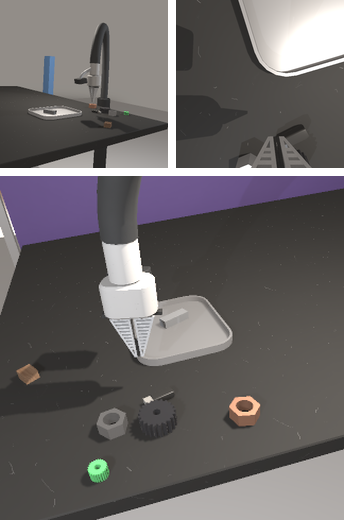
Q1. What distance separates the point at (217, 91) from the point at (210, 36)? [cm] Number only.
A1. 7.3

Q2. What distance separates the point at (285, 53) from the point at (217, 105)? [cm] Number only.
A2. 12.1

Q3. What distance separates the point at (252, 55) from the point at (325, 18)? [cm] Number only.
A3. 9.9

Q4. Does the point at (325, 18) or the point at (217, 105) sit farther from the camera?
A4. point at (217, 105)

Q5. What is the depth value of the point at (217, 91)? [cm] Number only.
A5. 16.1

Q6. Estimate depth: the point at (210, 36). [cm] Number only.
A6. 14.6

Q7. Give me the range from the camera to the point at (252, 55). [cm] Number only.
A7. 14.7

